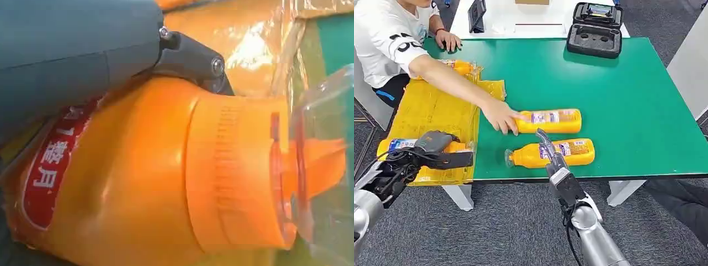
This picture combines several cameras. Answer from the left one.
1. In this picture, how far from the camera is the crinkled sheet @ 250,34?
That's 289 millimeters.
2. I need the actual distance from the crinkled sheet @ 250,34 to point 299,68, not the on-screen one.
Around 89 millimeters, point to point.
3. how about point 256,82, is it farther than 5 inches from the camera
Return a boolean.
true
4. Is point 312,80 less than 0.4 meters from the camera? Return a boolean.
true
